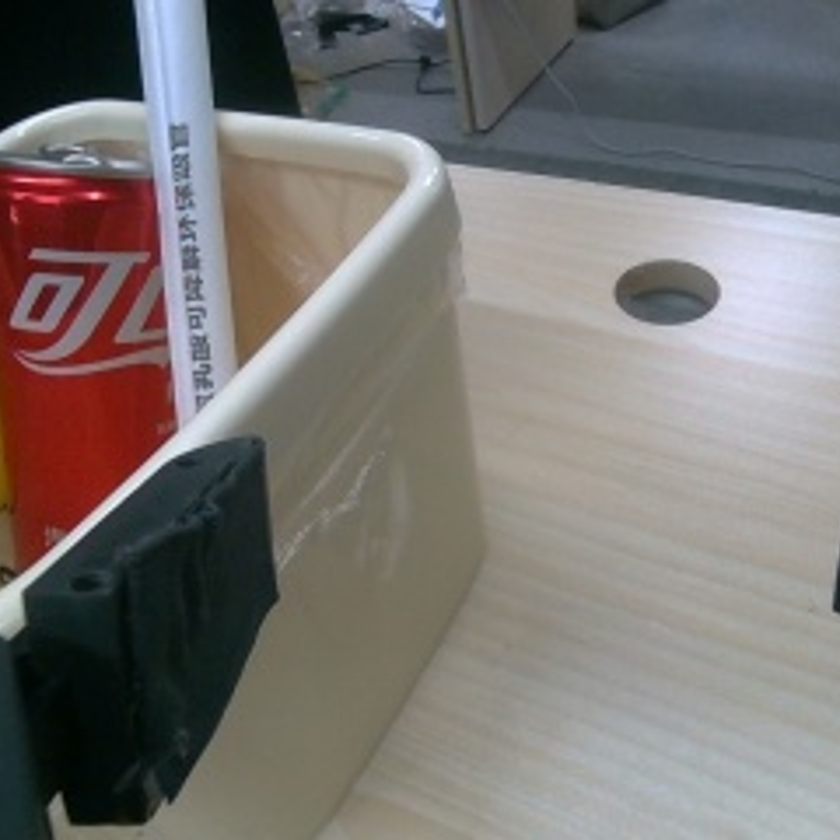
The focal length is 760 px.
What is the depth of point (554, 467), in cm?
30.4
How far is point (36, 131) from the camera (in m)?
0.231
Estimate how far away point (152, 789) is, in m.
0.068
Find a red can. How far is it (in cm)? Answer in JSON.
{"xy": [85, 376], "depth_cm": 21.0}
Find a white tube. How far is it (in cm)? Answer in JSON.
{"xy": [183, 211], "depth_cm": 20.4}
